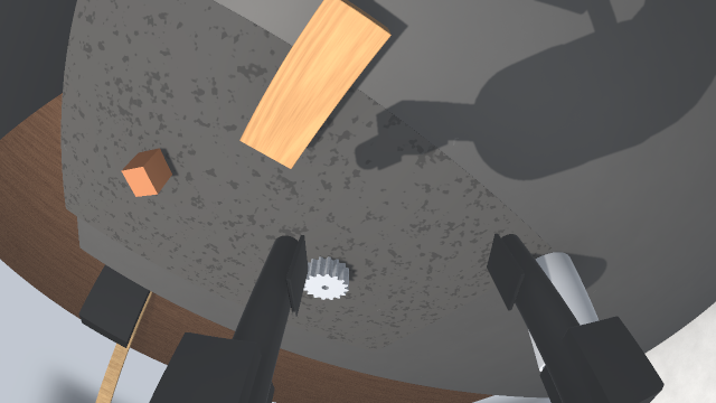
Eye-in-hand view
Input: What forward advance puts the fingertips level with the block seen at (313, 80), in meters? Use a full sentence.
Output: The block seen at (313, 80) lies ahead of the gripper tips, along the gripper axis, by 0.040 meters.
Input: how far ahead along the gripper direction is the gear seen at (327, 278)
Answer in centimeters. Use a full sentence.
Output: The gripper's remaining advance to be level with the gear seen at (327, 278) is 8.9 centimeters.
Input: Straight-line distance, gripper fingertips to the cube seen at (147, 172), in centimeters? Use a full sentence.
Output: Right now, the cube seen at (147, 172) is 17.4 centimeters from the gripper tips.
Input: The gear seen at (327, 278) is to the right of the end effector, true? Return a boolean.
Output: False
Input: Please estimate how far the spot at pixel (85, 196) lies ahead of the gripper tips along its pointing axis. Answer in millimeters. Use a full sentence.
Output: Moving straight along its axis, the tool tip reaches the level of the spot at pixel (85, 196) after 88 millimeters.
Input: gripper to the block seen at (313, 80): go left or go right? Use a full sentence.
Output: Aligning the TCP with the block seen at (313, 80) requires a shift to the left.
